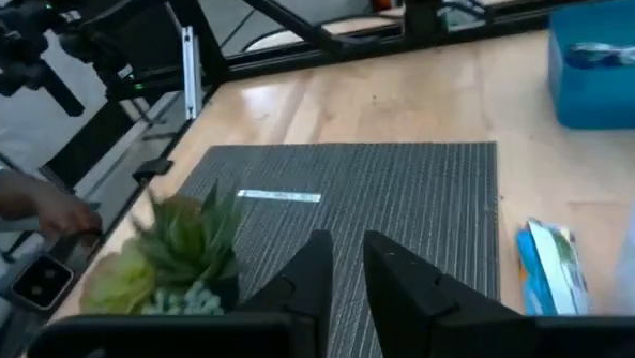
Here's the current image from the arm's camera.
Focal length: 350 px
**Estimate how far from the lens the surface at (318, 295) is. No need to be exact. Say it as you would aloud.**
sixty-five millimetres

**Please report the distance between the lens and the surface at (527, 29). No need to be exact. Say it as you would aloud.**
four hundred seventy-eight millimetres

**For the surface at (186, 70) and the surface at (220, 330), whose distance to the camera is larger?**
the surface at (186, 70)

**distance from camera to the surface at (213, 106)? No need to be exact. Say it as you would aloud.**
five hundred eighty-two millimetres

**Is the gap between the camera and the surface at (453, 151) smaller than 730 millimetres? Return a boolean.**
true

